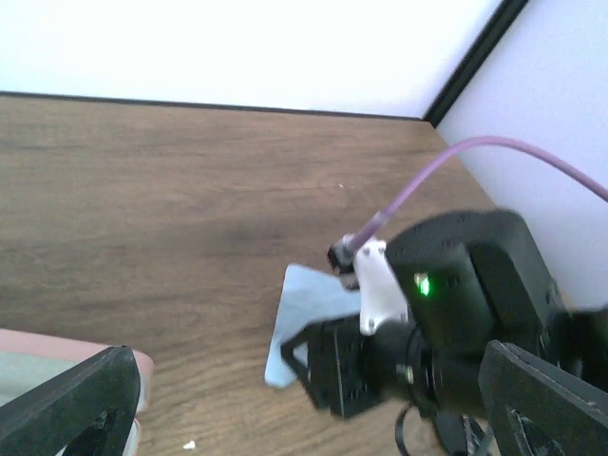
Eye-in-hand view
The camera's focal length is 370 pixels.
When the point at [418, 374] and the cloth at [304, 308] are compared by camera distance, the farther is the cloth at [304, 308].
Going straight from the cloth at [304, 308] to the pink case at [57, 350] covers twenty-three centimetres.
The image puts the pink case at [57, 350] at a depth of twenty-two centimetres.
Straight-line distance, the point at [334, 353] to the point at [526, 213]: fifty-seven centimetres.
Measured from the camera, the point at [109, 230] is thirty-eight centimetres away.
